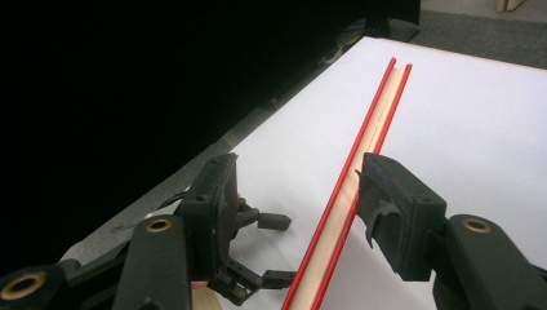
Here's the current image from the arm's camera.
Q1. Can you tell how far the spot at pixel (399, 286) is from the camera in m? Number only.
A1. 0.278

Q2. What's the camera's distance to the spot at pixel (323, 63) in m? Number only.
A2. 1.639

Q3. I need to know: is the spot at pixel (279, 277) nearer the camera than the spot at pixel (280, 238) is?
A3. yes

